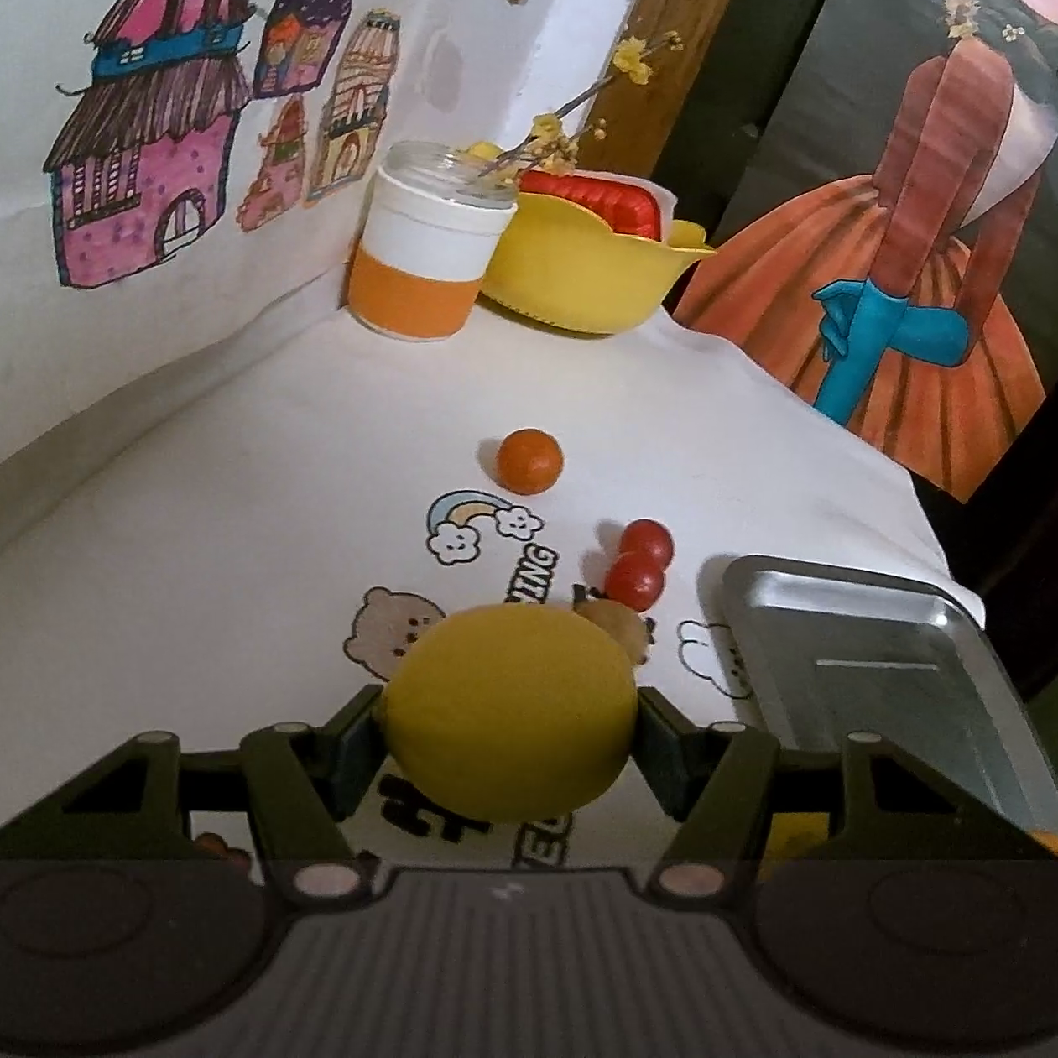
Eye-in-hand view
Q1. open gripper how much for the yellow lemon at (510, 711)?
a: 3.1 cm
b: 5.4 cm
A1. b

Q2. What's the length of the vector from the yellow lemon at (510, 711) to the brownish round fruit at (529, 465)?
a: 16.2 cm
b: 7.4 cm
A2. a

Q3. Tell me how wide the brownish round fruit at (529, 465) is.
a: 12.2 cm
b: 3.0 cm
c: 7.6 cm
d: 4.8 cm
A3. b

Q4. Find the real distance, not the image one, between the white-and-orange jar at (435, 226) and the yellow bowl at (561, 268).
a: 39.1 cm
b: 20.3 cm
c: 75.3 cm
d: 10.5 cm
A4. d

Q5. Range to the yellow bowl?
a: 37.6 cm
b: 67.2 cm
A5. a

